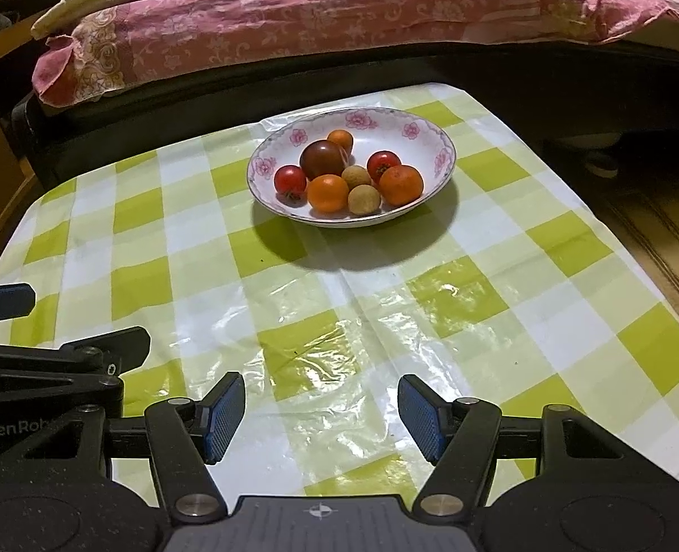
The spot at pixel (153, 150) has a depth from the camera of 44.1 cm.
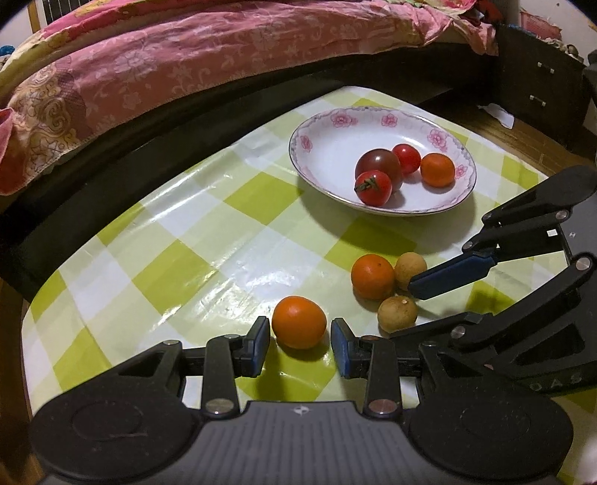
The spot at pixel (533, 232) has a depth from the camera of 10.4 cm.
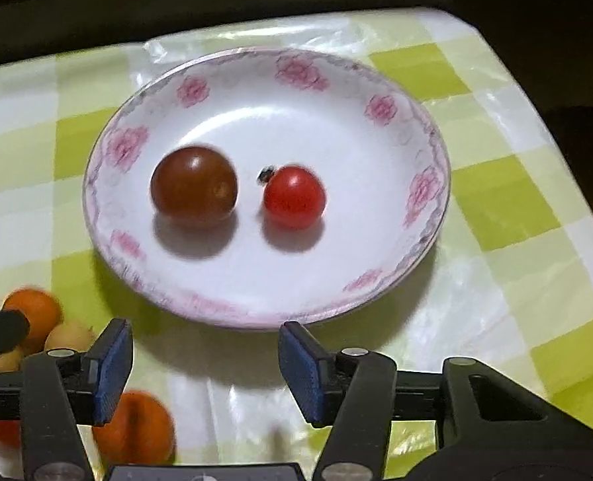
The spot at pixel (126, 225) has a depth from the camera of 22.8 cm.
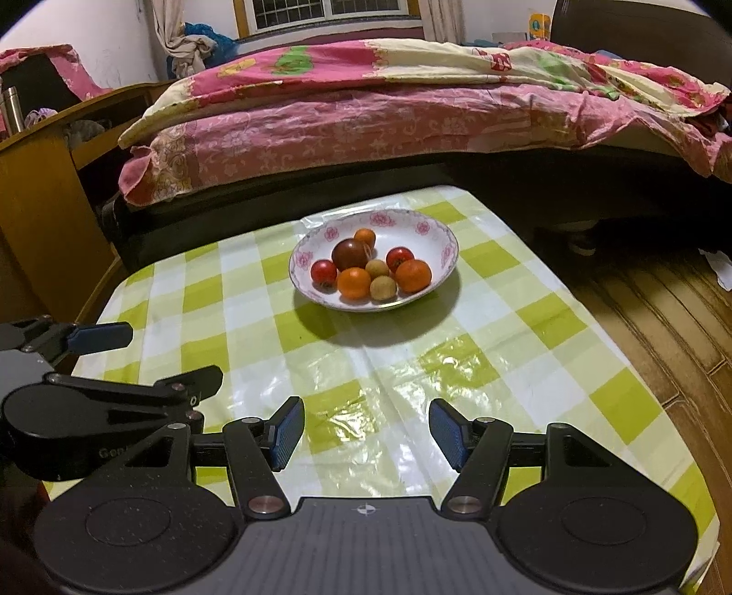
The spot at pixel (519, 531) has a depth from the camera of 4.5 cm.
